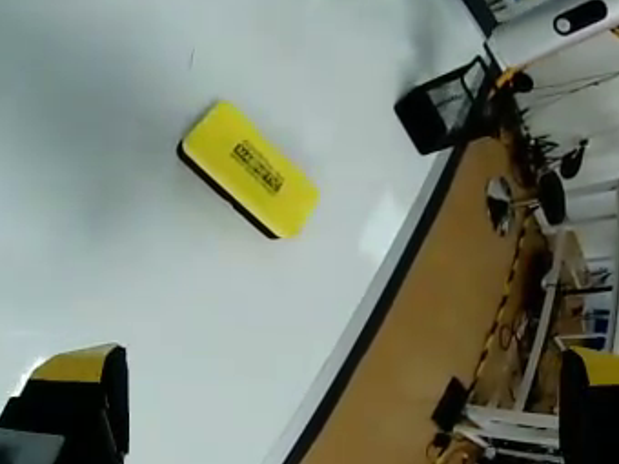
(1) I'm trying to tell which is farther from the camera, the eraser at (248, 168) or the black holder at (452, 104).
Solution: Probably the black holder.
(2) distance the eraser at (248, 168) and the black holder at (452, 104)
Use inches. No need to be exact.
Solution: Roughly 9in in a straight line.
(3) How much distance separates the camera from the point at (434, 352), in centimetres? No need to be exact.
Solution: Around 161cm.
